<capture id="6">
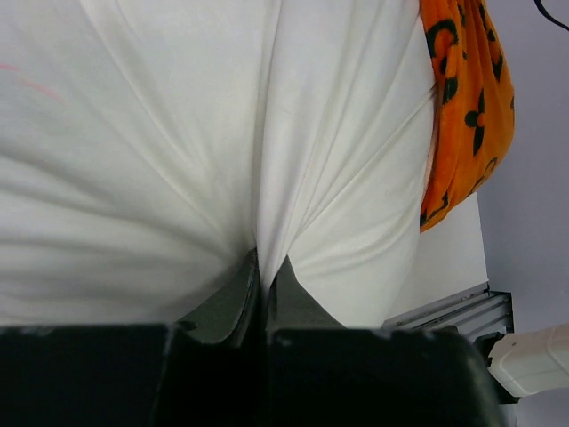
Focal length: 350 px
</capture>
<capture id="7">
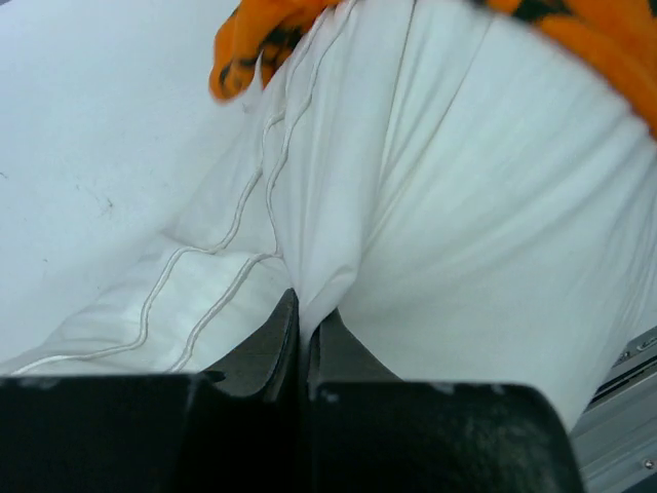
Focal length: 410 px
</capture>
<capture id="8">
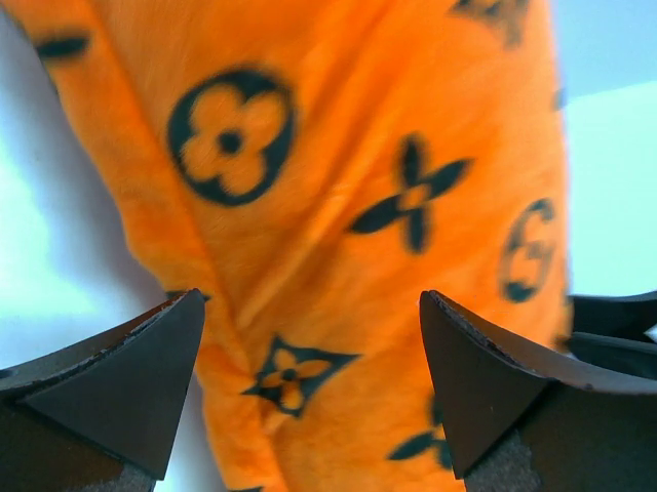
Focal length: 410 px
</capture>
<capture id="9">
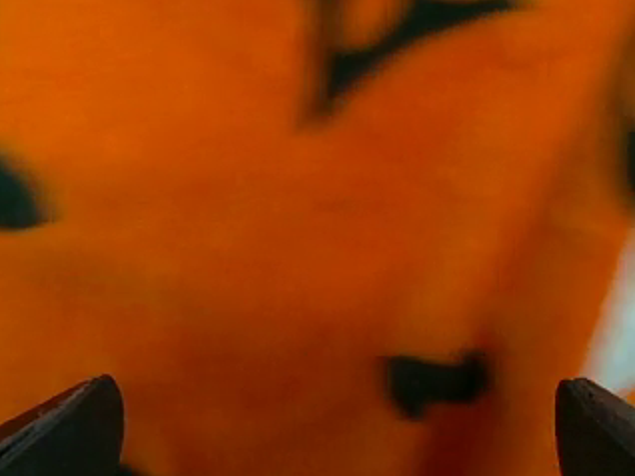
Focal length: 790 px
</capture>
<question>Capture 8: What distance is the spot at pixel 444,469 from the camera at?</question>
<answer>About 21.8 centimeters from the camera.</answer>
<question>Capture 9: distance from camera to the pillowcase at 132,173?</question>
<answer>About 16.0 centimeters.</answer>
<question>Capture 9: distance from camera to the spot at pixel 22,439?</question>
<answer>Estimated at 11.1 centimeters.</answer>
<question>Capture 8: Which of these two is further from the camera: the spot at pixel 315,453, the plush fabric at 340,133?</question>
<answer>The spot at pixel 315,453 is more distant.</answer>
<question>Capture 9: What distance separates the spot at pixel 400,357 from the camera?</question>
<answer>Maybe 16.6 centimeters.</answer>
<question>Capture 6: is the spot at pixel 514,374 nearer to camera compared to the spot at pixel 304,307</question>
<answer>No.</answer>
